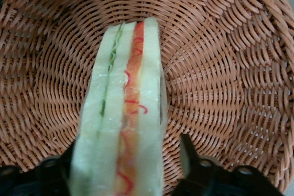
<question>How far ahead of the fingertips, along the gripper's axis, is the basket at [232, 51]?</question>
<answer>0.039 m</answer>
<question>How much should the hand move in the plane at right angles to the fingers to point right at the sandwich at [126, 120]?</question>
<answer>Left: 0.003 m; up: 0.032 m</answer>
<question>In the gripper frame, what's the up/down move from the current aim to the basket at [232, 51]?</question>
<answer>Up: 0.069 m</answer>
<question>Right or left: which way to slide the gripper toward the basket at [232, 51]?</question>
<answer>Right</answer>
